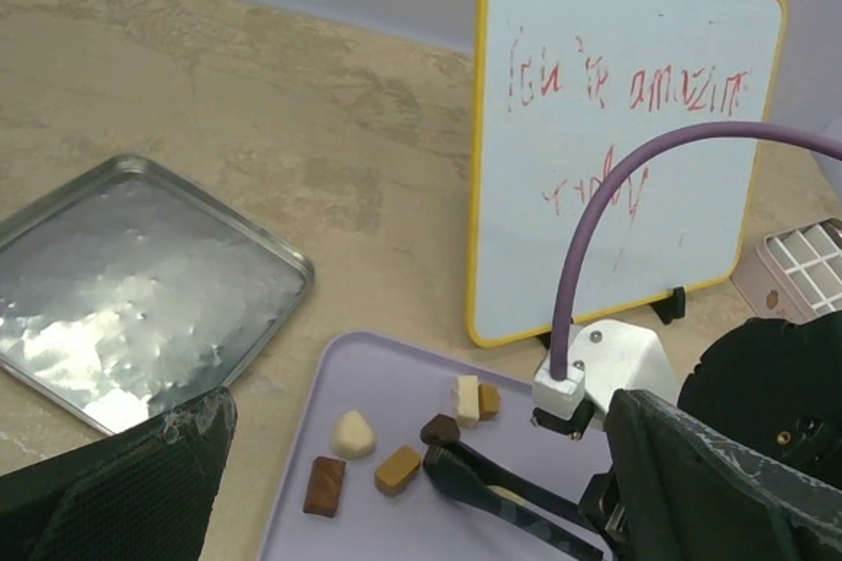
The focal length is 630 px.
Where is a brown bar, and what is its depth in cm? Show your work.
Pixel: (323, 493)
Edges: (319, 515), (330, 458)
Size in pixels = sqrt((330 - 319)^2 + (515 - 458)^2) = 58 px
Actual size: about 3.5 cm
Depth = focal length * actual size / size in pixels = 630 * 3.5 / 58 = 38.0 cm
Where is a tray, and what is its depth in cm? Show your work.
Pixel: (122, 294)
Edges: (12, 217), (241, 370)
Size in pixels = sqrt((241 - 12)^2 + (370 - 217)^2) = 275 px
Actual size: about 19.0 cm
Depth = focal length * actual size / size in pixels = 630 * 19.0 / 275 = 43.5 cm
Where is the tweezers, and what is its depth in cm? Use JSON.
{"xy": [460, 471], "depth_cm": 40.6}
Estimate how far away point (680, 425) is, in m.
0.12
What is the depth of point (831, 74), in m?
0.91
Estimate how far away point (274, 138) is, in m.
0.56
